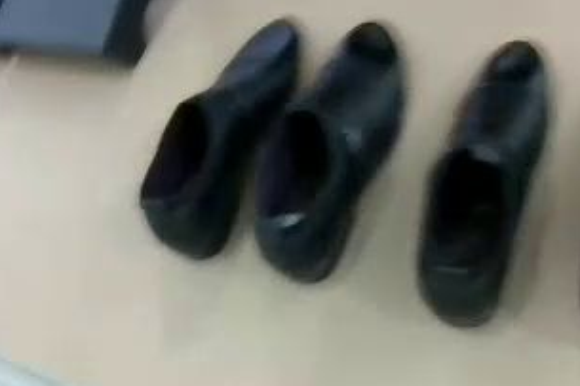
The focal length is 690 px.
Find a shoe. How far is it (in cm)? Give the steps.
Location: (335, 135)
Edges: (278, 124), (376, 170)
Apparent size = √((376 − 278)² + (170 − 124)²) = 108 px
Real size ≈ 9.6 cm
Depth = focal length × real size ÷ apparent size = 690 × 9.6 ÷ 108 = 61.3 cm
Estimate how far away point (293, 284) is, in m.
0.624
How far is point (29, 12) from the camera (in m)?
0.784
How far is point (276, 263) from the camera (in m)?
0.572
